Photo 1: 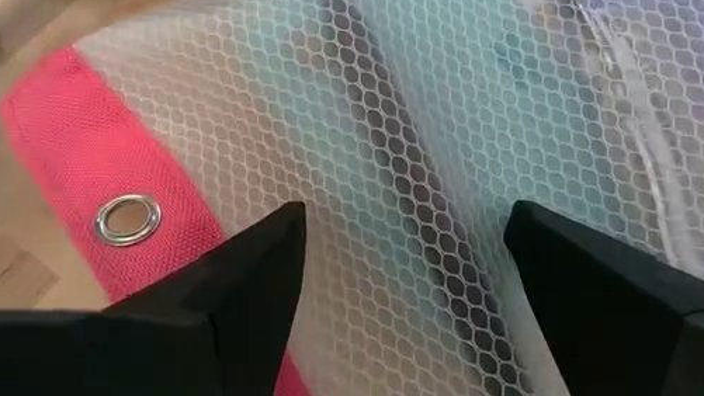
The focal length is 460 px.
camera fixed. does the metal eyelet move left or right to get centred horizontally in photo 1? right
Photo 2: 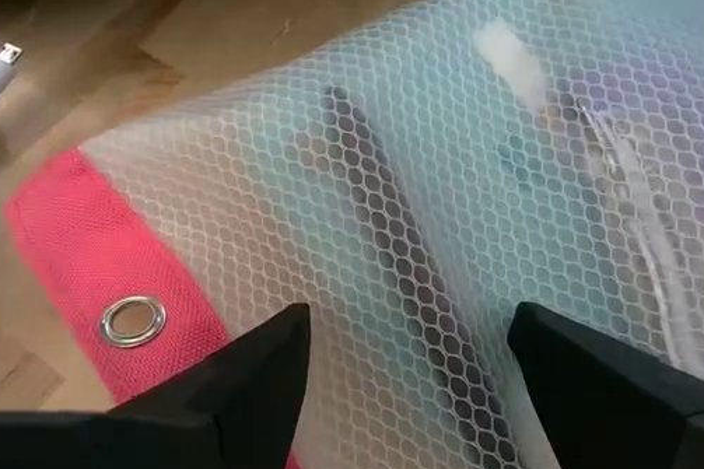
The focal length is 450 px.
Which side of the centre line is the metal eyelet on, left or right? left
